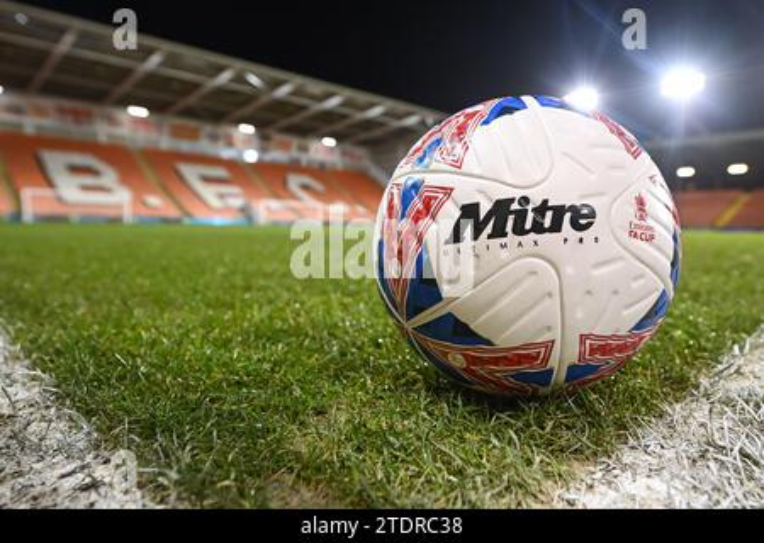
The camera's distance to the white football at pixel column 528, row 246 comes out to 19.5 inches.
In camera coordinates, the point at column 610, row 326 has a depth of 19.8 inches.
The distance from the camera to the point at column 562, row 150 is 19.7 inches.
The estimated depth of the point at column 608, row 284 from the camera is 19.6 inches.
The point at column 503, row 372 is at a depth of 20.0 inches.
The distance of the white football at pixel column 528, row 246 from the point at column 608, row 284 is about 2.5 inches.
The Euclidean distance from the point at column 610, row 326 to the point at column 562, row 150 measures 5.2 inches.
